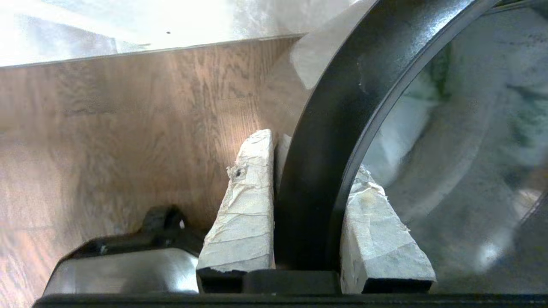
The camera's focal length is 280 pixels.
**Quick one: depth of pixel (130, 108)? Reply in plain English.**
It's 0.700 meters away.

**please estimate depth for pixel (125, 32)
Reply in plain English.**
I'd say 0.656 meters.

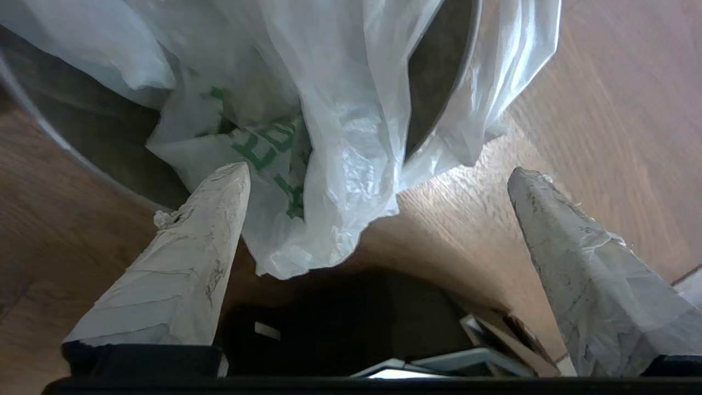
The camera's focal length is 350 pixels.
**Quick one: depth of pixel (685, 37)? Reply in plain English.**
It's 0.525 meters away.

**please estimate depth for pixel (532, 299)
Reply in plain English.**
I'd say 0.793 meters.

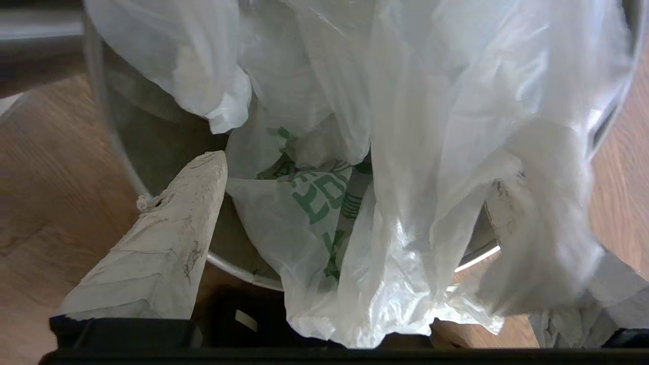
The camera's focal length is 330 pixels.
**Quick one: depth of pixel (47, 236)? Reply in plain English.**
It's 0.534 meters away.

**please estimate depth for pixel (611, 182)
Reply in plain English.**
I'd say 0.517 meters.

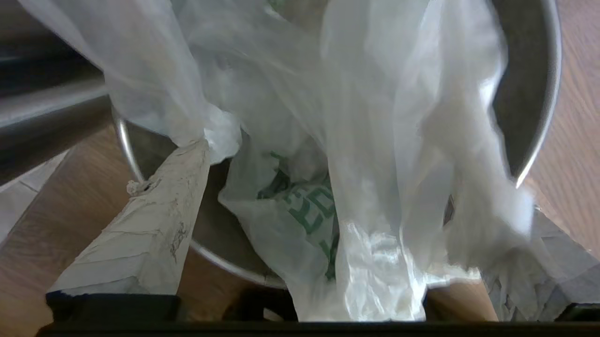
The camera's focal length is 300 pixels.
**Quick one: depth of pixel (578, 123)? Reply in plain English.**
It's 0.458 meters away.

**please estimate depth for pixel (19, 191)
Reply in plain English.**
I'd say 0.510 meters.

